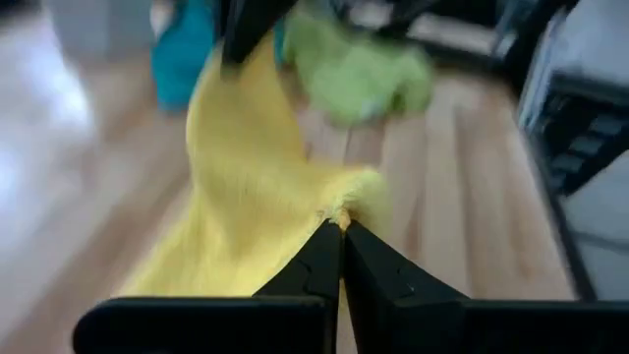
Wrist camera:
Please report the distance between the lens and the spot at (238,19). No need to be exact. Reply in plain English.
Depth: 192 mm.
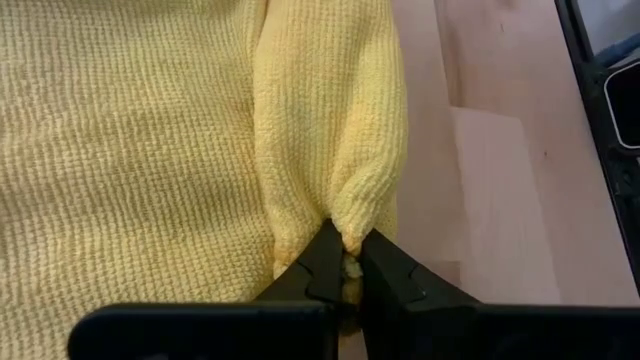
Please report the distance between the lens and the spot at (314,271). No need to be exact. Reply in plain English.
Depth: 71 mm.
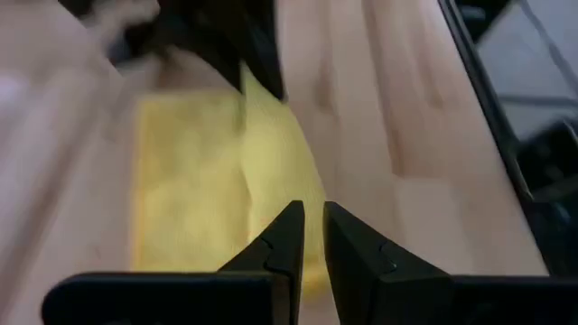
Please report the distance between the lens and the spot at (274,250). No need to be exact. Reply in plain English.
Depth: 68 mm.
